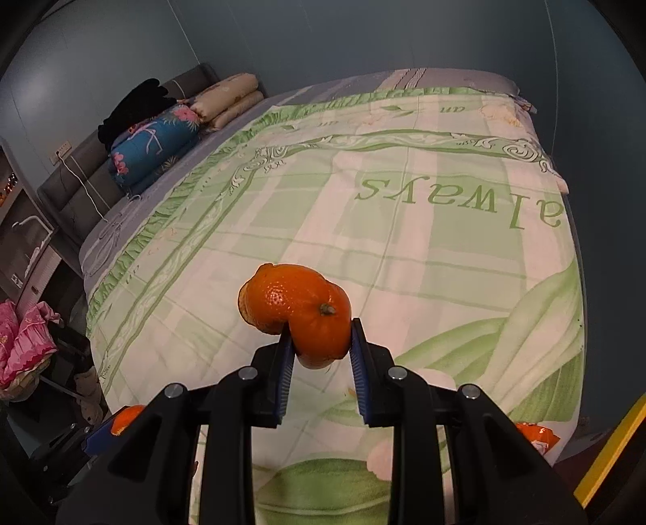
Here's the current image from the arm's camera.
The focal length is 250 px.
Pixel 427,82 sits 76 centimeters from the camera.
Pixel 313,212 sits 40 centimeters from the camera.
Pixel 348,143 sits 51 centimeters from the camera.
Pixel 280,56 sits 133 centimeters from the camera.
Pixel 313,178 sits 46 centimeters from the camera.
Pixel 421,240 sits 29 centimeters from the camera.
Looking through the camera, pixel 440,158 is about 37 centimeters away.
Pixel 313,212 and pixel 348,143 are 22 centimeters apart.
